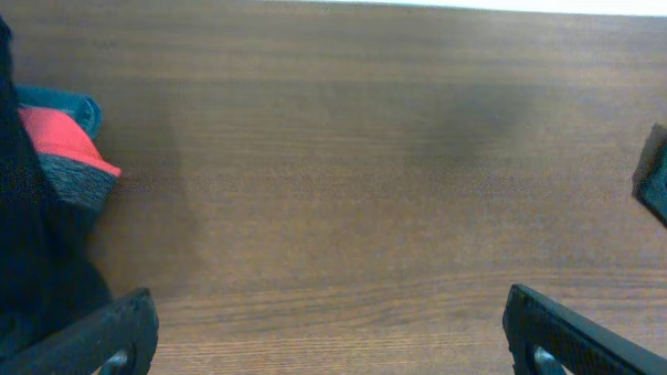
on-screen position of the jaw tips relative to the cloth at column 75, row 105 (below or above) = below
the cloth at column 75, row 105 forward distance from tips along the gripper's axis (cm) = 26.4
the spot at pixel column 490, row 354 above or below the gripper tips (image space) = below
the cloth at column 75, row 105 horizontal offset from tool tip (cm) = left: 24.6
